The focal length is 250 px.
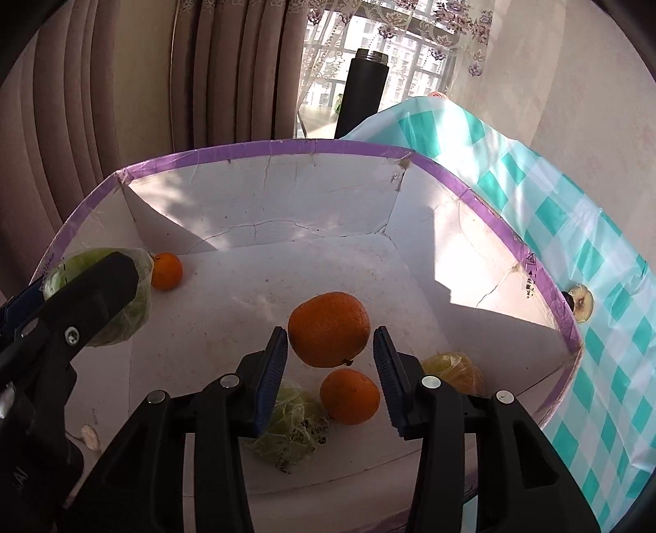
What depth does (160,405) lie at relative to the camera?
2.30 inches

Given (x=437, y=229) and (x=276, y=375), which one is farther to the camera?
(x=437, y=229)

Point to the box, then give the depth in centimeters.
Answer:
(545, 282), 12.8 centimeters

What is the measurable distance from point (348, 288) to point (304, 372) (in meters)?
0.096

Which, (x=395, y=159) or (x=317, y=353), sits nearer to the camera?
(x=317, y=353)

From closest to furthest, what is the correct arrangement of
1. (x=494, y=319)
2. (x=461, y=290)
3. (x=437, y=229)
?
1. (x=494, y=319)
2. (x=461, y=290)
3. (x=437, y=229)

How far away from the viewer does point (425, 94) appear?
37.62 inches

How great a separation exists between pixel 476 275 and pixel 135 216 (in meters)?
0.324

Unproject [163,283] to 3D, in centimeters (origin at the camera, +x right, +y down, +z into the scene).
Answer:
(-15.8, 1.1, 20.4)

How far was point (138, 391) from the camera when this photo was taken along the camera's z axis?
0.145 meters

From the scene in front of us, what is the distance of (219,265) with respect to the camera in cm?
24.7

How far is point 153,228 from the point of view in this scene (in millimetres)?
212

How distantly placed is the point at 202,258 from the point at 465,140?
348 millimetres

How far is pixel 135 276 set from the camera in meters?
0.071

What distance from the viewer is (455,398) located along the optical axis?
0.214 ft

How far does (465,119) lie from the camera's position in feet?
0.805

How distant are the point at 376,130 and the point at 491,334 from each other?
22.6 cm

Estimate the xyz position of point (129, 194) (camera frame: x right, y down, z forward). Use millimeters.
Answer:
(-189, -74, 175)
